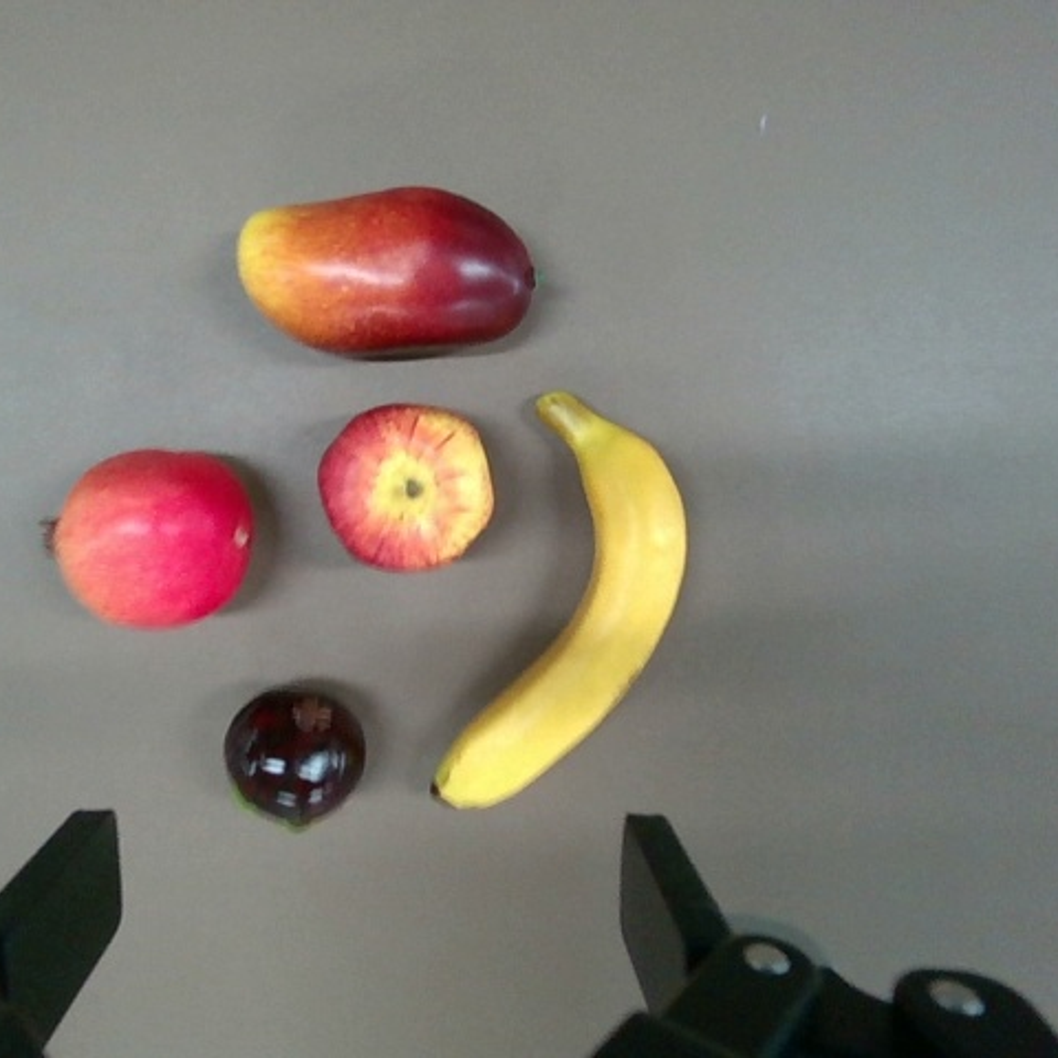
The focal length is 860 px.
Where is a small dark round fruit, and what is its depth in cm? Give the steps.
Location: (296, 754)
Opposite edges: (225, 758), (364, 758)
Apparent span = 364 - 225 = 139 px
Real span ~ 5.9 cm
Distance = focal length * real span / apparent span = 860 * 5.9 / 139 = 36.5 cm
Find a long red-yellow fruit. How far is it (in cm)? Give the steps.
Location: (386, 270)
Opposite edges: (244, 288), (530, 255)
Apparent span = sqrt((530 - 244)**2 + (288 - 255)**2) = 288 px
Real span ~ 11.7 cm
Distance = focal length * real span / apparent span = 860 * 11.7 / 288 = 34.9 cm
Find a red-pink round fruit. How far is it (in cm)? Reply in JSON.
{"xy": [153, 536], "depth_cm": 33.0}
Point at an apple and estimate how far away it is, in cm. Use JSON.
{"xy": [406, 486], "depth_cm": 33.3}
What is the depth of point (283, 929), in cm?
41.9
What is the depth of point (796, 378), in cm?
38.7
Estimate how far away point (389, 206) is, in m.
0.33
